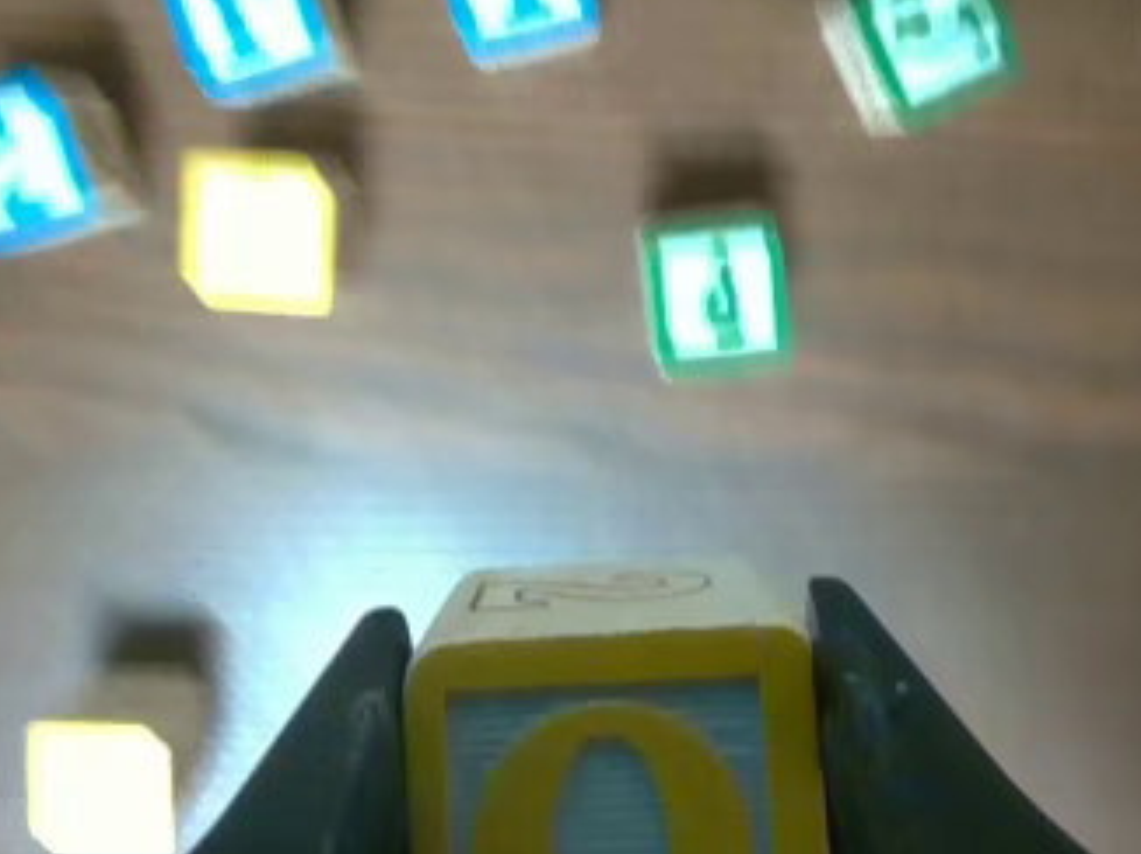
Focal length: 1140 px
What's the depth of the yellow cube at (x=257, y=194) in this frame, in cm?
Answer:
24.9 centimeters
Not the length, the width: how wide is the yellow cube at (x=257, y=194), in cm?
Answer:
3.4 centimeters
